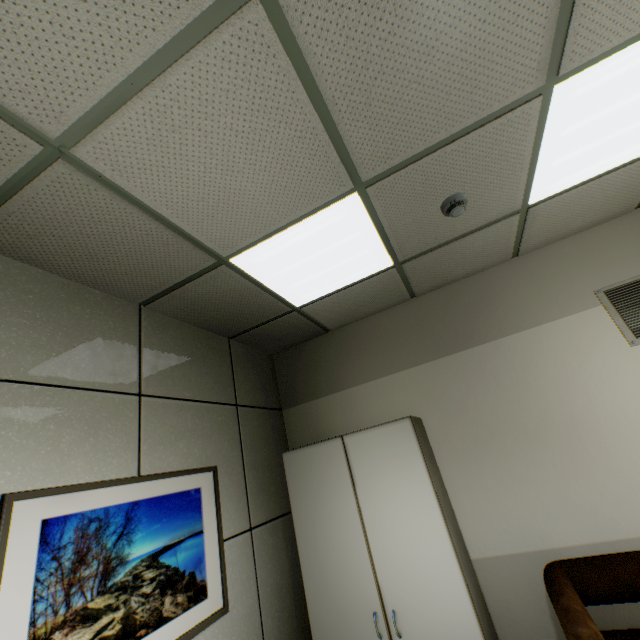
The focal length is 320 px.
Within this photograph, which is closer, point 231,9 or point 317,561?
point 231,9

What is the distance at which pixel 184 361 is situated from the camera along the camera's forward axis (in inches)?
102

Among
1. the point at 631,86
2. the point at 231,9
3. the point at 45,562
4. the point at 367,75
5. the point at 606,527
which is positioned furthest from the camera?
the point at 606,527

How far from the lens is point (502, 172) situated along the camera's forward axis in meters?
2.00

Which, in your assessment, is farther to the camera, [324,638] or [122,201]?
[324,638]

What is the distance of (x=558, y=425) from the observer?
2584 millimetres

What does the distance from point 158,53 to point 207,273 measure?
4.25 feet

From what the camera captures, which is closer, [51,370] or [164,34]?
[164,34]

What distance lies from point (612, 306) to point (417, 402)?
1795 millimetres

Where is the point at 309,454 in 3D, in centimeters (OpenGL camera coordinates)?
(-9, -117, -278)

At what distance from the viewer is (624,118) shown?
1833mm

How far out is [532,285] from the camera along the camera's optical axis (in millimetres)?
2965

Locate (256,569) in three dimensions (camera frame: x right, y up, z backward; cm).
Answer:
(-49, -192, -247)

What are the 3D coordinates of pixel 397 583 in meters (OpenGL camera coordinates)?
(0.54, -1.84, -2.23)

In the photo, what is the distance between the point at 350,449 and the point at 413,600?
1.03 metres

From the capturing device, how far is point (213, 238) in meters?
1.95

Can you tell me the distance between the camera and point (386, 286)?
3.02m

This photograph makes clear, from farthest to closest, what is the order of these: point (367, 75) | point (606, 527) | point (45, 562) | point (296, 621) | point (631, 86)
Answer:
point (296, 621)
point (606, 527)
point (631, 86)
point (45, 562)
point (367, 75)

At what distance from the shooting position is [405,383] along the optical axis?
3.19 metres

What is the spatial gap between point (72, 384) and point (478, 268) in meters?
3.32

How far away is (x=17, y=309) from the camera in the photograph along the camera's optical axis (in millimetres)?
1679

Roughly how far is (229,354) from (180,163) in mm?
2022

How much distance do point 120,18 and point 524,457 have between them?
3.49 metres
